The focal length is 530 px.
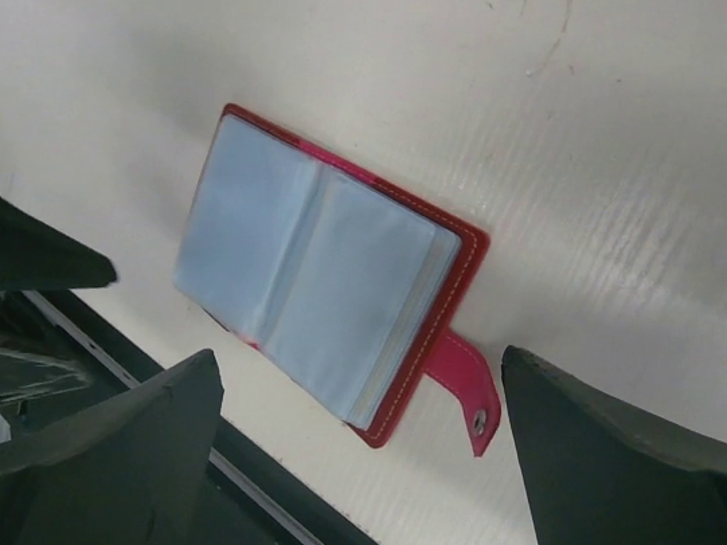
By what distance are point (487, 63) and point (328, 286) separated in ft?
0.359

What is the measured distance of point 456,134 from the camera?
207 mm

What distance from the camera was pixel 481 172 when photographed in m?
0.201

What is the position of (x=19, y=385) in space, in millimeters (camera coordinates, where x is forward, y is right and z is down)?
(183, -121, 40)

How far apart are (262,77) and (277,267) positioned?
0.095m

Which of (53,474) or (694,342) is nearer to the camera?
(53,474)

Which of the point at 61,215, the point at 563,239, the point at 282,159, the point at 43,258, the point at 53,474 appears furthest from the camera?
the point at 61,215

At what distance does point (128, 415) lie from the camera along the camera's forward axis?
0.306ft

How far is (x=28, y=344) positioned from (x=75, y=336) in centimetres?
20.7

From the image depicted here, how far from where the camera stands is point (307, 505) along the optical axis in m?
0.255

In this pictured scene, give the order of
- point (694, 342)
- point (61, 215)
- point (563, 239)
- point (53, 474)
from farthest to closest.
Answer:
point (61, 215), point (563, 239), point (694, 342), point (53, 474)

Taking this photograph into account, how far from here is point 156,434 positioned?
0.328 ft

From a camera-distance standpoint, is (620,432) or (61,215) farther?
(61,215)

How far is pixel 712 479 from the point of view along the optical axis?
0.059 metres

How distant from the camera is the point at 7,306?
39.9 centimetres

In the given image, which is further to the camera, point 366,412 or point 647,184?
point 366,412

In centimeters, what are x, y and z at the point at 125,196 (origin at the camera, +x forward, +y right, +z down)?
(32.5, -14.6, -4.7)

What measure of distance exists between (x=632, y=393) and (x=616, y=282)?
0.038m

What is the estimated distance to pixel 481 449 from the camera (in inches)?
6.61

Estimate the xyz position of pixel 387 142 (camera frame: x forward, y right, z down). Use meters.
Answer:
(0.224, 0.010, -0.054)

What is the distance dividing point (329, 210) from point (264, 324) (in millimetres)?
67

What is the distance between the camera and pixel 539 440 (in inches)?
4.57

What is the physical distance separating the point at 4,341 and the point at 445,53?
19.0 cm
